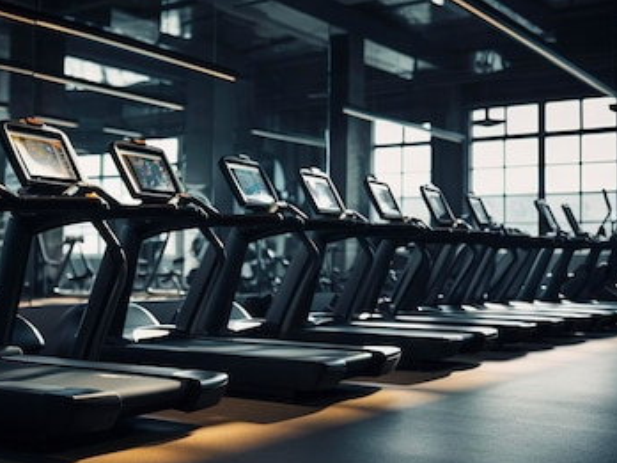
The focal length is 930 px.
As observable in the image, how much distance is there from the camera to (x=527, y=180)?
1524 cm

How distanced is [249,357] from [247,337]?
0.97 m

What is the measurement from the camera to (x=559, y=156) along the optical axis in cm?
1496

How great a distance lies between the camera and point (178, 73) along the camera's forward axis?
9.52m

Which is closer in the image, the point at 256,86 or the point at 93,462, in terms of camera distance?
the point at 93,462

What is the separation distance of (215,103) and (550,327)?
4134 mm

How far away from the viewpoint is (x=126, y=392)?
342 cm

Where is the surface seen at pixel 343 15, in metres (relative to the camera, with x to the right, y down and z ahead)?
(0.43, -2.73, 11.83)

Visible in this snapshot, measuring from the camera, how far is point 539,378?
5569 millimetres

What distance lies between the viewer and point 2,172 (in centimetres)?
758

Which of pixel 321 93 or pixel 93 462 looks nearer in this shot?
pixel 93 462

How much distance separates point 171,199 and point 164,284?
6.25 meters

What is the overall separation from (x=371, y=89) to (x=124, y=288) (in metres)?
11.8

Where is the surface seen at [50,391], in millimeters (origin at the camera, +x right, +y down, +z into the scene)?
(-917, 569, 3245)

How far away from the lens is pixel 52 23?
6.71 metres

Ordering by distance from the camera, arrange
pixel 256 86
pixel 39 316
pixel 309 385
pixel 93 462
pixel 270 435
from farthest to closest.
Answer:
1. pixel 256 86
2. pixel 39 316
3. pixel 309 385
4. pixel 270 435
5. pixel 93 462

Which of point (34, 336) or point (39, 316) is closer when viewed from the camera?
point (34, 336)

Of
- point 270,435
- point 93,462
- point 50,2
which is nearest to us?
point 93,462

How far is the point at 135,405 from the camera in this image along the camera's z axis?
3.45 meters

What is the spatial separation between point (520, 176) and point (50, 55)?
31.2 ft

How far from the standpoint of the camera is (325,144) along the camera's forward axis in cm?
1110

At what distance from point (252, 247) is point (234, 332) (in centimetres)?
627

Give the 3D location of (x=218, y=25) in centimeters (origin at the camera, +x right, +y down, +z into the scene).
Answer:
(-109, -250, 1123)
